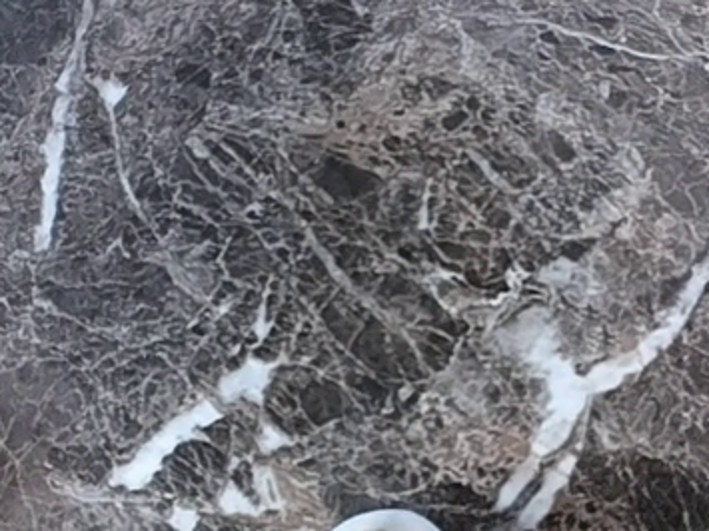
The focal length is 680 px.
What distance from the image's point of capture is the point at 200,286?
13.4 centimetres

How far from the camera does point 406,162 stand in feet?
0.451

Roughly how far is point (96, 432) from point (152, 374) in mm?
16

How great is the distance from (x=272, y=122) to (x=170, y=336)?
0.165 ft

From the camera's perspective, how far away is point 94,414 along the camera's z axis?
12.7 centimetres

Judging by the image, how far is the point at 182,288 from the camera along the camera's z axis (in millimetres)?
134

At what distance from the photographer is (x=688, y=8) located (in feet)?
0.468

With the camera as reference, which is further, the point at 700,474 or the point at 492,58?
the point at 492,58

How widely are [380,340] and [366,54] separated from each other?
65 mm

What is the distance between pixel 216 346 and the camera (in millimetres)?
129

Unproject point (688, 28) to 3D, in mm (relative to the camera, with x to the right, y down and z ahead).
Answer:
(78, -55, 141)

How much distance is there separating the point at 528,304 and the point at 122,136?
9.6cm

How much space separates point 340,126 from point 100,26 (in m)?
0.075

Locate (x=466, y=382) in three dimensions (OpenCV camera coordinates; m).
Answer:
(0.020, 0.021, 0.120)

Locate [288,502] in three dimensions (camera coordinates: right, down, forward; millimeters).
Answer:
(-12, 42, 117)

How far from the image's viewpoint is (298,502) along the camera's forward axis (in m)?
0.117

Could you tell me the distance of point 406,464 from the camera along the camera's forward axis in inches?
4.60

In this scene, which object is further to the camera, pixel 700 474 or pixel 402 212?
pixel 402 212

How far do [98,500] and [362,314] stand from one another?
63 millimetres

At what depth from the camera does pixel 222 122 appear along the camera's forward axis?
147mm

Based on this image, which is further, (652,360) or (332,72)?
(332,72)
